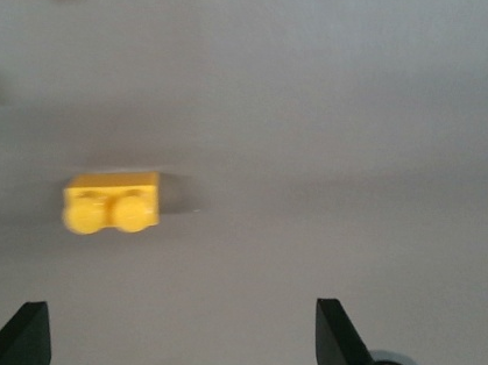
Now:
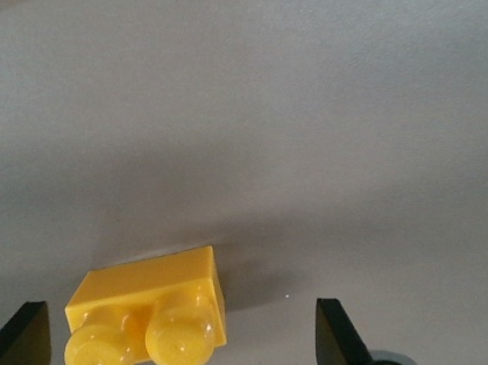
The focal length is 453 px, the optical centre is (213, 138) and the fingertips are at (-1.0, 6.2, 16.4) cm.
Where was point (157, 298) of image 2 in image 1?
[120, 192]
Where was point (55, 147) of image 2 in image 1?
[75, 92]
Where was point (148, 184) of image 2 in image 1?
[127, 126]
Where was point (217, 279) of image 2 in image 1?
[158, 190]
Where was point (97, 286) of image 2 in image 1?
[85, 181]
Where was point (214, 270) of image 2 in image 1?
[158, 185]
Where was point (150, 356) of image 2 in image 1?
[112, 220]
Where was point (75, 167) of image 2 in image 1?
[84, 107]
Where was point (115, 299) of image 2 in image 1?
[96, 188]
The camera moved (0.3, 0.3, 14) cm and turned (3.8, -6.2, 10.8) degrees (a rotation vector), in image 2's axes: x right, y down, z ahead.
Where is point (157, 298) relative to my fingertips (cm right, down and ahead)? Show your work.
Match in image 1: (120, 192)
Lens distortion: small
Corrected for the turn = (120, 192) rotated by (-3.8, 6.2, -10.8) degrees = (184, 233)
Shift in y = 233 - 298 = -65 px
Pixels from centre = 233 - 138 = 95 px
Depth = (focal length * move down - pixels from centre * move ahead) / shift = (453 * 0.3 - 95 * 14) / (-65) = (135.9 - 1330) / (-65) = -1194.1 / (-65) = 18.4 cm
Right of the camera = (x - centre x) * depth / focal length = (157 - 213) * 18.4 / 453 = -2.3 cm
Down from the camera = (y - centre y) * depth / focal length = (298 - 138) * 18.4 / 453 = 6.5 cm
Offset = (right, down, depth) - fingertips = (-2.3, 6.5, 18.4) - (-1.0, 6.2, 16.4) = (-1.3, 0.3, 2.0) cm
Between the fingers? no
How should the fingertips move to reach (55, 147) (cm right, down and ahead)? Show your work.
Match in image 1: (75, 92)
Lens distortion: small
Corrected for the turn = (75, 92) rotated by (-3.8, 6.2, -10.8) degrees = (124, 144)
Shift in x = 124 - 55 = 69 px
Pixels from centre = 124 - 213 = -89 px
Depth = (focal length * move right - pixels from centre * move ahead) / shift = (453 * 0.3 - (-89) * 14) / 69 = (135.9 - (-1246)) / 69 = 1381.9 / 69 = 20.0 cm
Right of the camera = (x - centre x) * depth / focal length = (55 - 213) * 20.0 / 453 = -7.0 cm
Down from the camera = (y - centre y) * depth / focal length = (147 - 138) * 20.0 / 453 = 0.4 cm
Offset = (right, down, depth) - fingertips = (-7.0, 0.4, 20.0) - (-1.0, 6.2, 16.4) = (-6.0, -5.8, 3.6) cm
Between the fingers? no
